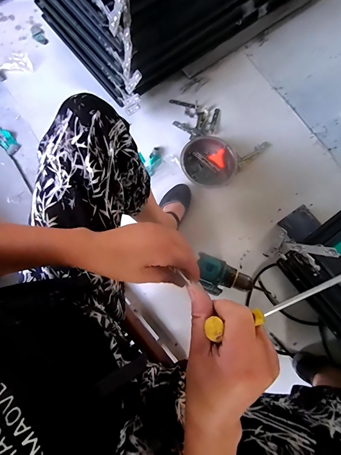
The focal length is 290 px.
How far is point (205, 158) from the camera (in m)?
0.925
